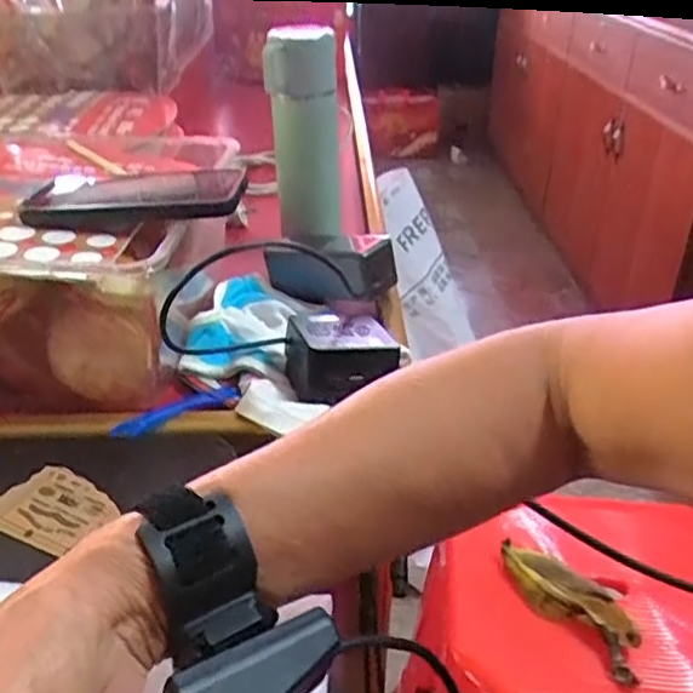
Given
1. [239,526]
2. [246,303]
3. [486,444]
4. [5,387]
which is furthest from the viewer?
[246,303]

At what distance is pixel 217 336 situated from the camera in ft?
2.102

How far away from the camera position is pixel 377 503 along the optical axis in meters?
0.303

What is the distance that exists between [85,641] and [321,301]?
531 millimetres

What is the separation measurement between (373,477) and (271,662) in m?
0.080

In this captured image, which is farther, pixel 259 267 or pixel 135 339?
pixel 259 267

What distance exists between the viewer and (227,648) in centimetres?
26.3

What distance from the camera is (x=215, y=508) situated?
0.275 metres

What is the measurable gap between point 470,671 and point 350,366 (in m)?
0.319

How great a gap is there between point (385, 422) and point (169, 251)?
255 millimetres

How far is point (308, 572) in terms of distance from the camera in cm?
29.6

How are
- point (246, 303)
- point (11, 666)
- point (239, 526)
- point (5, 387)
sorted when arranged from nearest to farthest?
point (11, 666), point (239, 526), point (5, 387), point (246, 303)

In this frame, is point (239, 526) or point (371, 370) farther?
point (371, 370)

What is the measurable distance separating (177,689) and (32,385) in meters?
0.410

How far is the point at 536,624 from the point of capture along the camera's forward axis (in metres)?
0.692

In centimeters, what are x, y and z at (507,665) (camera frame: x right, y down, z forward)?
(14.6, 29.1, 66.2)

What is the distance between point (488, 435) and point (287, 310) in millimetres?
410

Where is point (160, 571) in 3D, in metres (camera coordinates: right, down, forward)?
(-0.067, 0.080, 0.260)

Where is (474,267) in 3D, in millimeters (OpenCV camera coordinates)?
(458, -284, 2603)

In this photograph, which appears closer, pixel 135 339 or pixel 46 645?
pixel 46 645

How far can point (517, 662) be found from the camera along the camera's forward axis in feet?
2.180

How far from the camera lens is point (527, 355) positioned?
1.073ft

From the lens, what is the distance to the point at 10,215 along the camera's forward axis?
566mm
